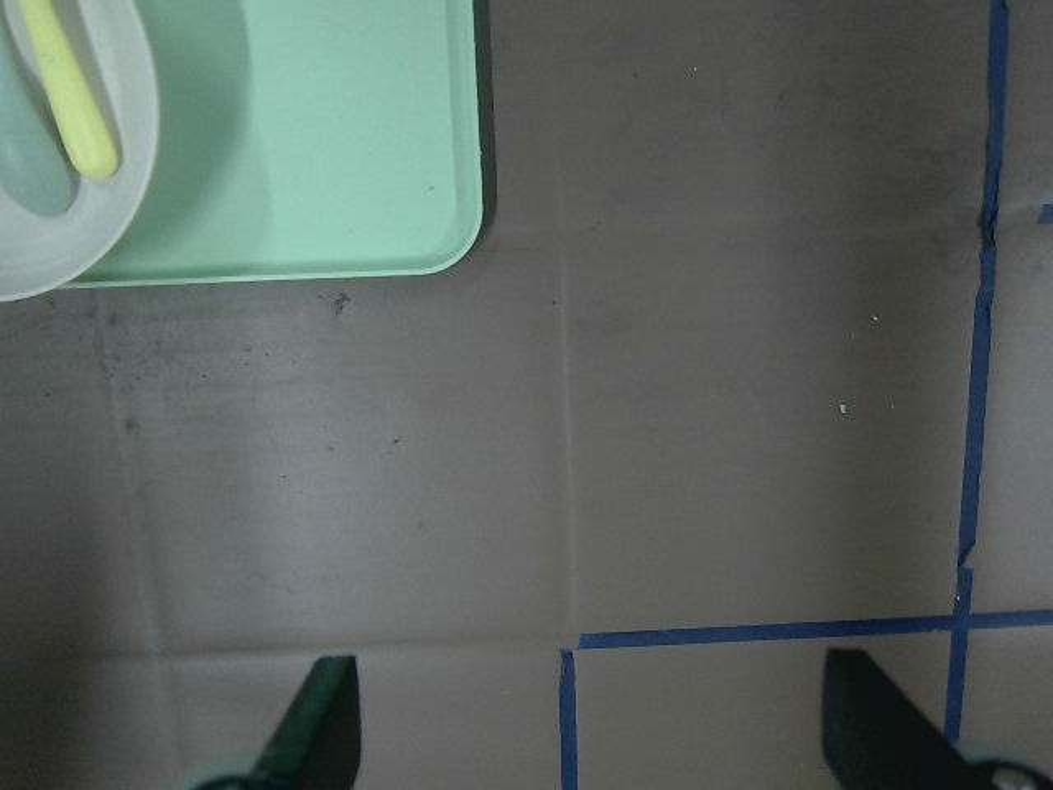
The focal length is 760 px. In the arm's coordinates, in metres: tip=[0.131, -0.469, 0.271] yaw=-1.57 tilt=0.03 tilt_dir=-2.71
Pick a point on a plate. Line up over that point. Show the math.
Plate: at (45, 250)
Going straight down, the gripper lands at: (549, 435)
Gap right in the picture ≈ -0.266 m
Gap up in the picture ≈ 0.108 m
Picture right, in the arm's axes = (cos(yaw), sin(yaw)) = (cos(-1.57), sin(-1.57)) = (0.001, -1.000)
Picture up, in the arm's axes = (-sin(yaw), cos(yaw)) = (1.000, 0.001)
Move = gap right × picture right + gap up × picture up = -0.266 × (0.001, -1.000) + 0.108 × (1.000, 0.001) = (0.108, 0.266) m
Goal = tip + move = (0.131, -0.469) + (0.108, 0.266) = (0.239, -0.203) m
Distance to move = √(0.108² + 0.266²) = 0.287 m
Lined up to begin with (within 0.02 m)? 0.287 ≥ 0.02, so no
